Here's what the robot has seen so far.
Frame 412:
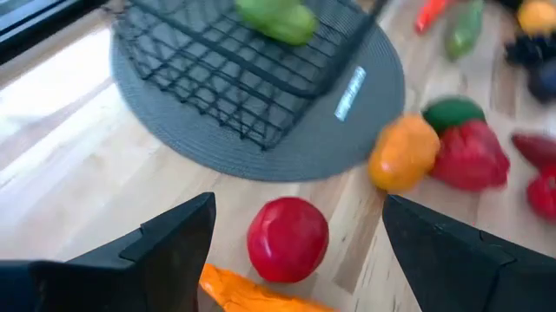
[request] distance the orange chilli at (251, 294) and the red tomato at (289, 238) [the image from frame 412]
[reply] Approx. 51 mm
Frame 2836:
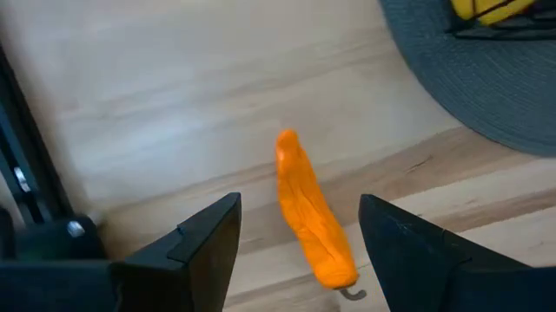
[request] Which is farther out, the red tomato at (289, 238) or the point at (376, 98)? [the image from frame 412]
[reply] The point at (376, 98)
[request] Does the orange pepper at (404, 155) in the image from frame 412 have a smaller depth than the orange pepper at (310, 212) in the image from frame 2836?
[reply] No
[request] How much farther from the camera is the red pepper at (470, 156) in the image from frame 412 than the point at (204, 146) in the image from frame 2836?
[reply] 64 mm
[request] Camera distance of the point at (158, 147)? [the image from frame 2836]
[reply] Approx. 209 mm
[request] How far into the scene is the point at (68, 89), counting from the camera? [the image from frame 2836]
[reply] Approx. 199 mm
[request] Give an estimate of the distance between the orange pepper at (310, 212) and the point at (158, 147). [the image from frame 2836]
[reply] Approx. 121 mm
